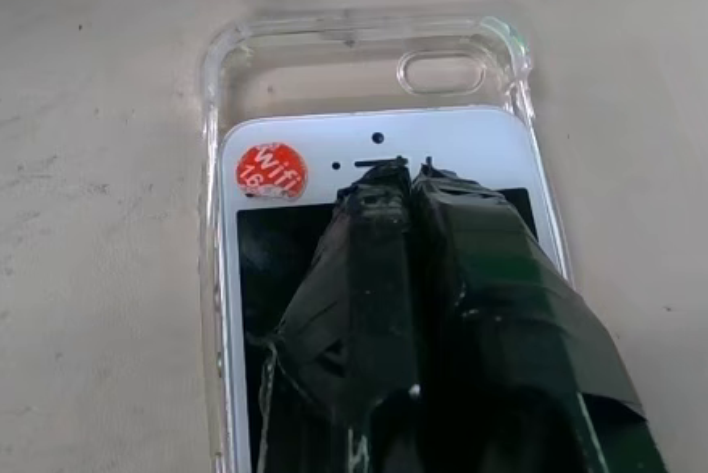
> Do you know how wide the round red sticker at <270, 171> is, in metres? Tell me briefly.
The round red sticker at <270, 171> measures 0.011 m across.
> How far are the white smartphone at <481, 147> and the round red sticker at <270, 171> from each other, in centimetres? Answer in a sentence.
A straight line from the white smartphone at <481, 147> to the round red sticker at <270, 171> would be 3.6 cm long.
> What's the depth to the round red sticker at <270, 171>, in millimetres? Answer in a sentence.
The depth of the round red sticker at <270, 171> is 103 mm.
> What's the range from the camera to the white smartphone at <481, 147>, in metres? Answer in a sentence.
The white smartphone at <481, 147> appears at a camera distance of 0.109 m.
